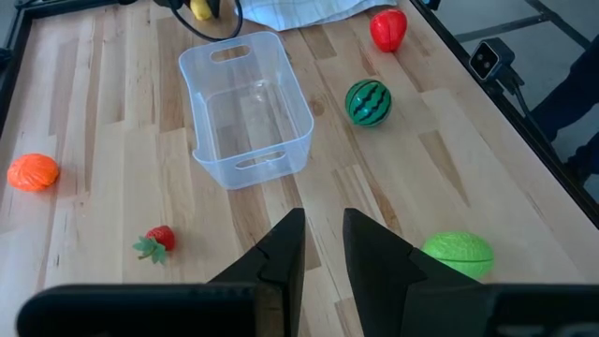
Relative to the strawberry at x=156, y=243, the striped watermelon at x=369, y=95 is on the right in the image.
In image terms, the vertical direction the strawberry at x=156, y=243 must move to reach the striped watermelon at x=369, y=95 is up.
